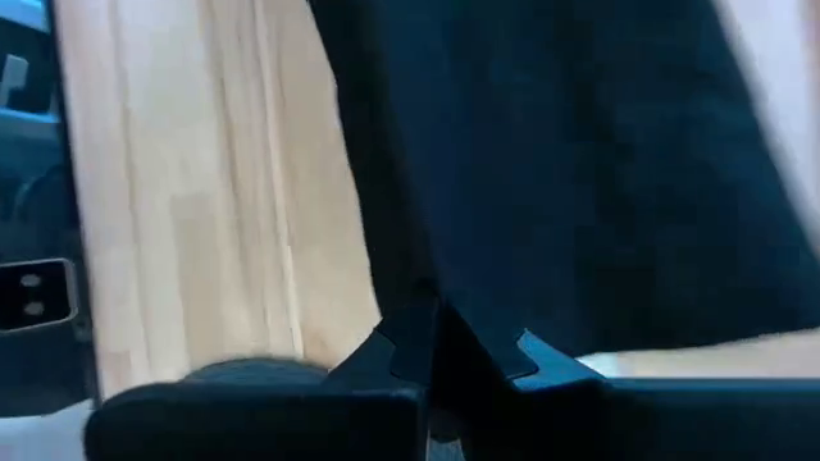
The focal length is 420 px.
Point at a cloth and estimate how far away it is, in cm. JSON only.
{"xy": [570, 187], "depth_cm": 13.5}
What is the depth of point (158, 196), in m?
0.244
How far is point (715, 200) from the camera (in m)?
0.115
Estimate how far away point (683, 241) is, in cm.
12.0
